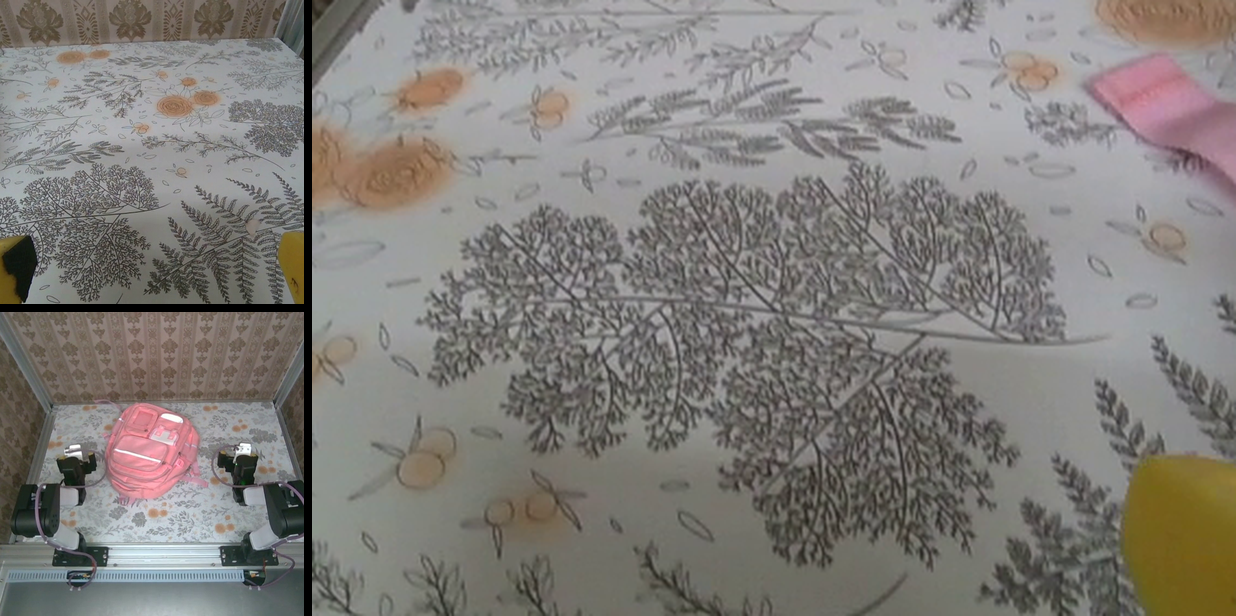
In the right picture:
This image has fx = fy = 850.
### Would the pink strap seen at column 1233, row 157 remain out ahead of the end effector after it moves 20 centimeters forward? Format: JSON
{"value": false}

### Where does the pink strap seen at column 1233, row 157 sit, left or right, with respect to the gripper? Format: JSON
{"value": "right"}

